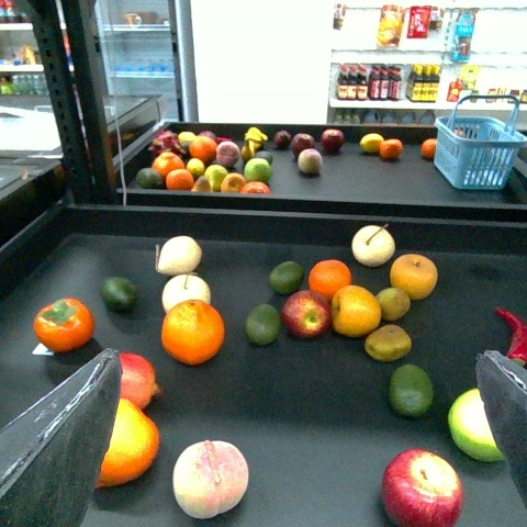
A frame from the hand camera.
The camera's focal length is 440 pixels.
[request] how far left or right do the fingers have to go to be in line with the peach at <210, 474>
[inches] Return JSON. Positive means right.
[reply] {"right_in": -2.5}
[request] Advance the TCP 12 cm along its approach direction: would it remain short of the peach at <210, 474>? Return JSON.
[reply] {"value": true}
